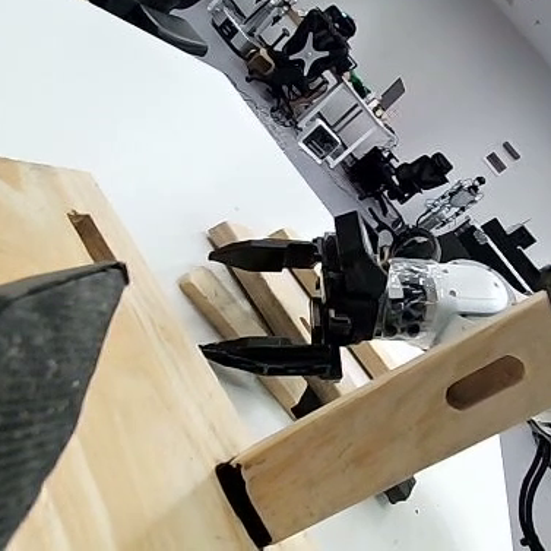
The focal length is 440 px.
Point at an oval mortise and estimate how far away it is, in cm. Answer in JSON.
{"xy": [503, 374], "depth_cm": 19.0}
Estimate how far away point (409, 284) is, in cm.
31.3
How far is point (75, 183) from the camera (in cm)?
23.7
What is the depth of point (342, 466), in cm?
19.2
